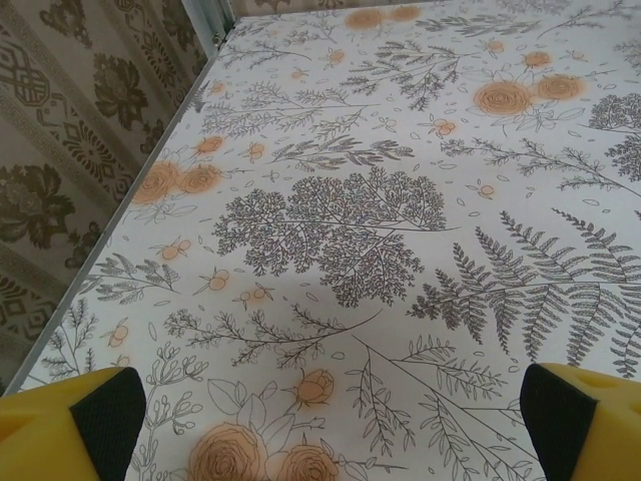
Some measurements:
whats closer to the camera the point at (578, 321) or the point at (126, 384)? the point at (126, 384)
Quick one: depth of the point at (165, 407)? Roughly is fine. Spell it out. twenty-one centimetres
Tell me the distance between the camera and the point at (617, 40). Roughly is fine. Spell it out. thirty-one centimetres
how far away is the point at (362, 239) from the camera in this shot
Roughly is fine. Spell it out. twenty-five centimetres
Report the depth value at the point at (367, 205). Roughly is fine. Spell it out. twenty-six centimetres
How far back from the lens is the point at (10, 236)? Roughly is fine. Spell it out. twenty-nine centimetres
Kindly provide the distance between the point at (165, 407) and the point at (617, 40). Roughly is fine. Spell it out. forty-two centimetres
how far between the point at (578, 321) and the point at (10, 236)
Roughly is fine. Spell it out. thirty-eight centimetres
